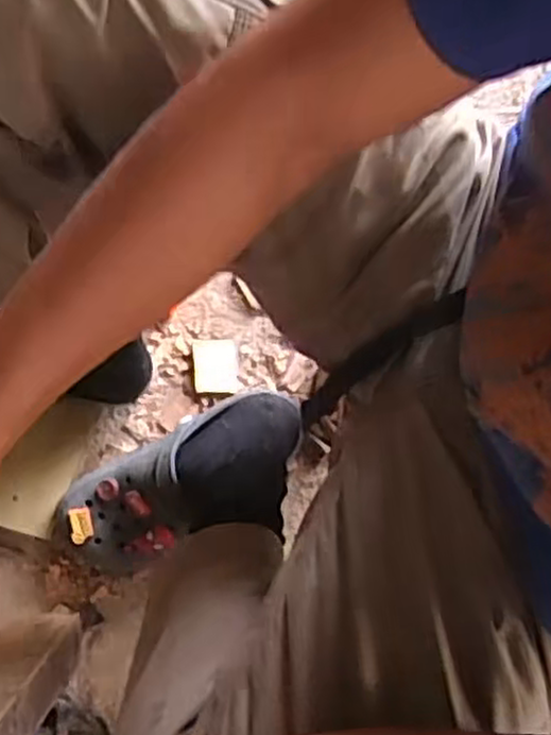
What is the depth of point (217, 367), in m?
0.845
